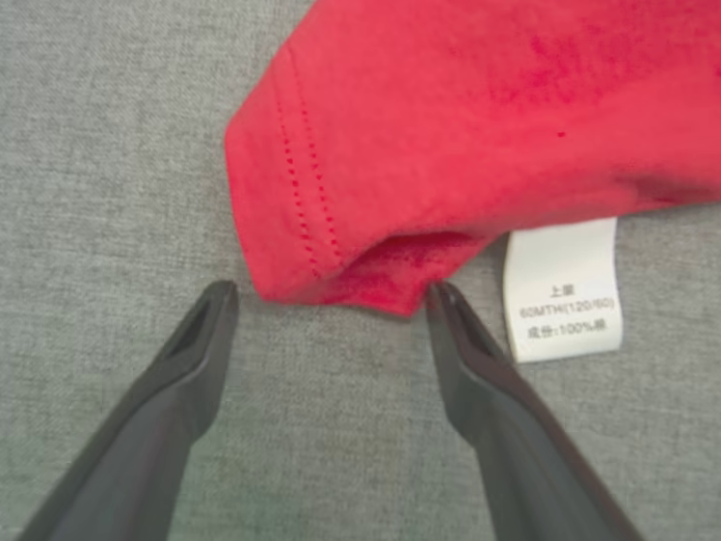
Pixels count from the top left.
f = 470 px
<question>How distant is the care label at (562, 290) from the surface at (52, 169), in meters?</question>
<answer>approx. 0.121 m</answer>
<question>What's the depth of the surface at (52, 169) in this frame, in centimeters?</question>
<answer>approx. 10.3 cm</answer>
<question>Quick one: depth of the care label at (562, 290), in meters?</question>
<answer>approx. 0.111 m</answer>
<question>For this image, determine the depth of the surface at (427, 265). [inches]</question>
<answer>approx. 4.2 in</answer>
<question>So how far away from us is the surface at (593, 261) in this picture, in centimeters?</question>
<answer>approx. 11.3 cm</answer>
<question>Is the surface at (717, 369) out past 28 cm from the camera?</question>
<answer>no</answer>
